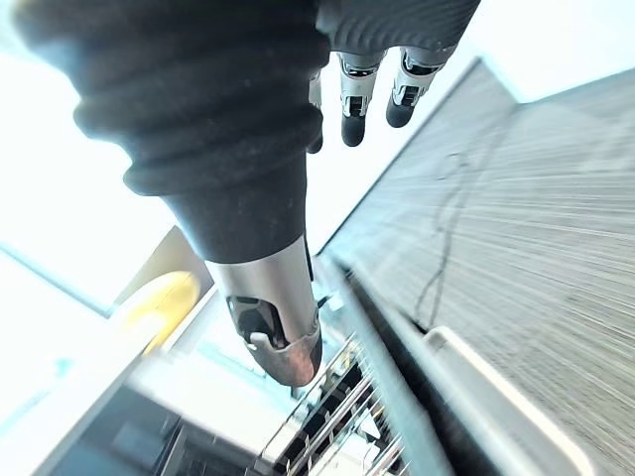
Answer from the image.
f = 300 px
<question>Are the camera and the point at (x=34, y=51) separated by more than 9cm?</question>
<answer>No</answer>
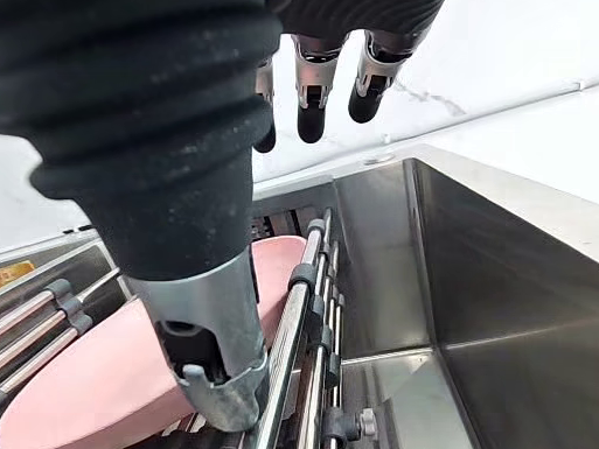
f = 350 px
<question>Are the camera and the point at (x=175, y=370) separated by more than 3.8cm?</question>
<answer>Yes</answer>
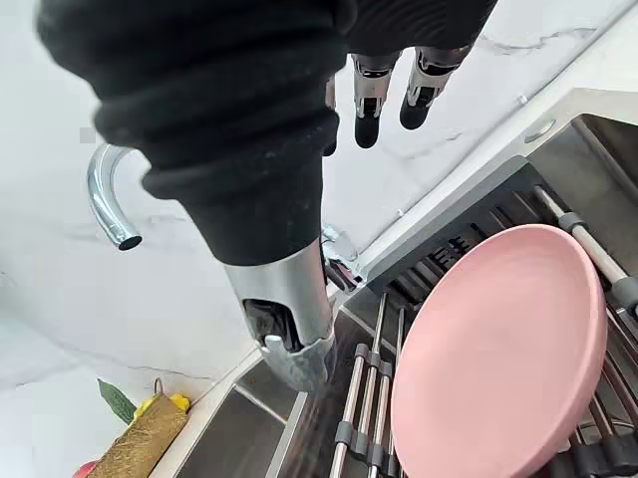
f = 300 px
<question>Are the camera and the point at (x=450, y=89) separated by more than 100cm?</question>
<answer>No</answer>
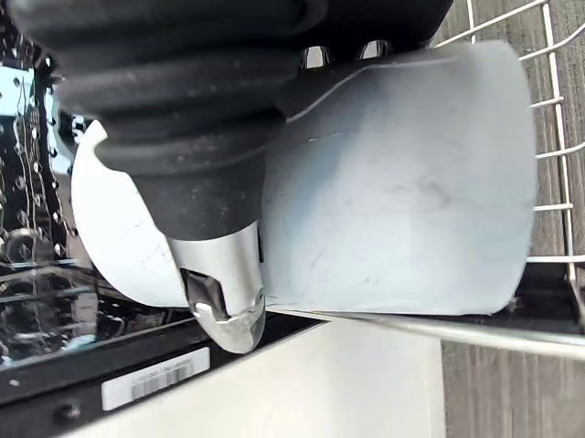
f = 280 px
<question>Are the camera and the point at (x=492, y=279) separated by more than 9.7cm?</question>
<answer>No</answer>
